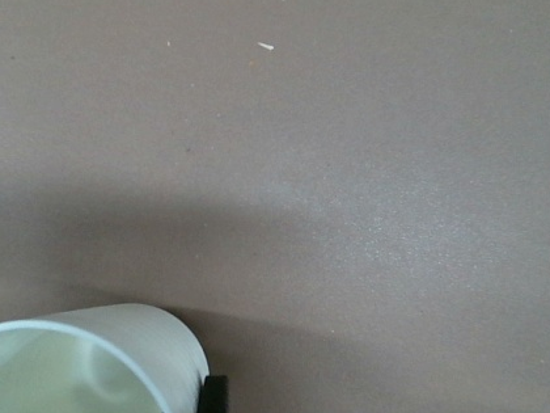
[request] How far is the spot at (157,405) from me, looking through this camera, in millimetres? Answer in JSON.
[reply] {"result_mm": 197}
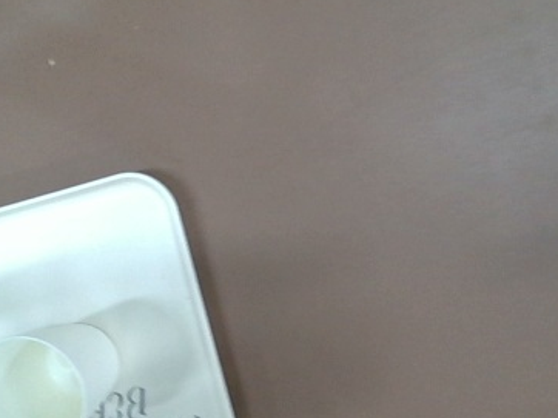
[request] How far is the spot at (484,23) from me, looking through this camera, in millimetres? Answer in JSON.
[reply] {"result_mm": 389}
